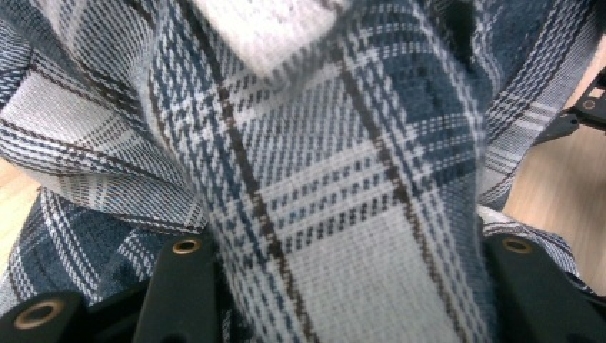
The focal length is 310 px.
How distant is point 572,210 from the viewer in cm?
21.4

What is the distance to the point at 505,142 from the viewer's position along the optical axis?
3.59 inches

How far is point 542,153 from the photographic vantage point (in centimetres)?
22.5

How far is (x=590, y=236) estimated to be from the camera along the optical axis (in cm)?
21.1

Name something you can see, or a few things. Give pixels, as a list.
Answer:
- plaid cloth (343, 199)

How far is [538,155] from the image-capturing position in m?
0.22

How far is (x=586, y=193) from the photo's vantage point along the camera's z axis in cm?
22.3
